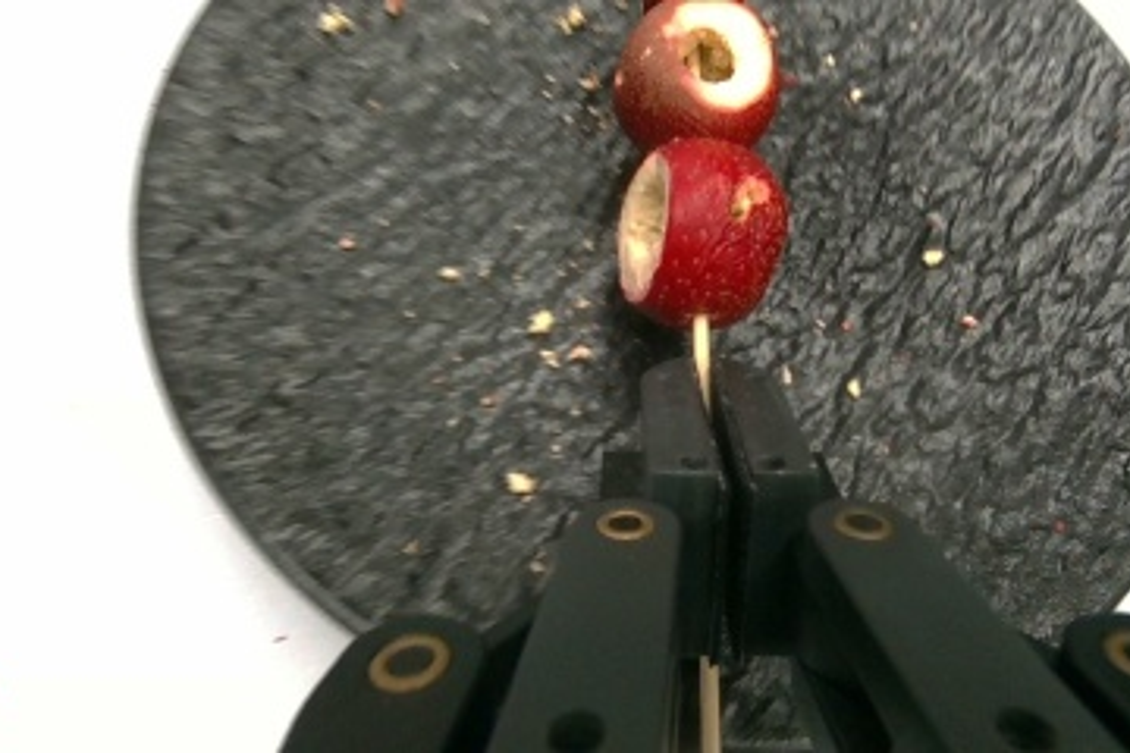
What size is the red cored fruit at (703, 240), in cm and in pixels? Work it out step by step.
True size ≈ 2.4 cm
Opposite edges: (703, 139), (703, 315)
Apparent size = 315 - 139 = 176 px
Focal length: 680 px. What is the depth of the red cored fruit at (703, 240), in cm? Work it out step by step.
Distance from the camera = focal length × true size / apparent size = 680 × 2.4 / 176 = 9.3 cm
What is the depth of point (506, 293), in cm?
13.1
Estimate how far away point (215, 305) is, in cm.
11.3
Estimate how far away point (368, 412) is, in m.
0.114
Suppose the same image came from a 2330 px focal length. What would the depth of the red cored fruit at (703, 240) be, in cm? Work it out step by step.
Distance from the camera = focal length × true size / apparent size = 2330 × 2.4 / 176 = 31.8 cm
